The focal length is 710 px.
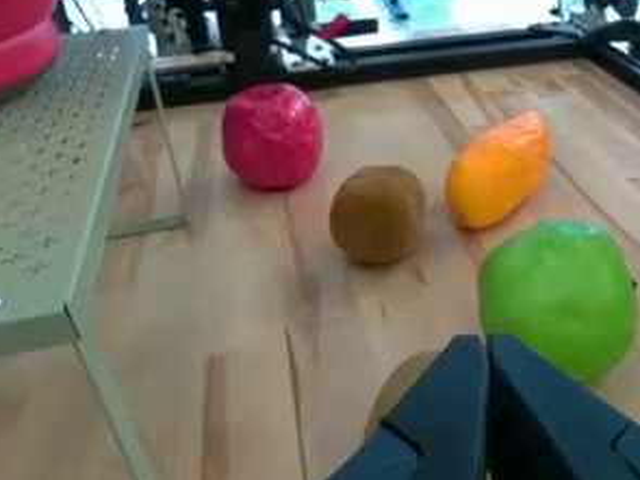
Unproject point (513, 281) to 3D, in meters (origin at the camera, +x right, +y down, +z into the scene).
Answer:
(0.087, 0.018, 0.309)

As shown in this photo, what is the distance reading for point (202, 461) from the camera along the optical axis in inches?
12.86

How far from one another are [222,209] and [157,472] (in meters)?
0.25

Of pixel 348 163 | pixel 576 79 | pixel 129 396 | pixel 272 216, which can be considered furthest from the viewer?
pixel 576 79

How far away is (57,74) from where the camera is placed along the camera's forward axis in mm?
385

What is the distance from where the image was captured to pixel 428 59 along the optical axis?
0.75 m

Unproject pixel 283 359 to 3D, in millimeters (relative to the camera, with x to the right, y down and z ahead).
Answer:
(-18, 63, 381)

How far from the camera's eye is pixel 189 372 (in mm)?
381

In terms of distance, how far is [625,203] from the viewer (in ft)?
1.56

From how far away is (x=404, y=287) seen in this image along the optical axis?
421mm

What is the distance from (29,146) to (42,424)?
0.14 m

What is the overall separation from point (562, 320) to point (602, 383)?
5.9cm

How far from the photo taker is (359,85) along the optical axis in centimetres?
75.2

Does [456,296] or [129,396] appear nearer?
[129,396]

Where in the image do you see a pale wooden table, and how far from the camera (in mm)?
(283, 365), 375 mm

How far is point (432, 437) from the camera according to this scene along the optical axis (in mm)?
71

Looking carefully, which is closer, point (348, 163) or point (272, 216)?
point (272, 216)

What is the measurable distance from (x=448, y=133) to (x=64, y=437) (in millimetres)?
397
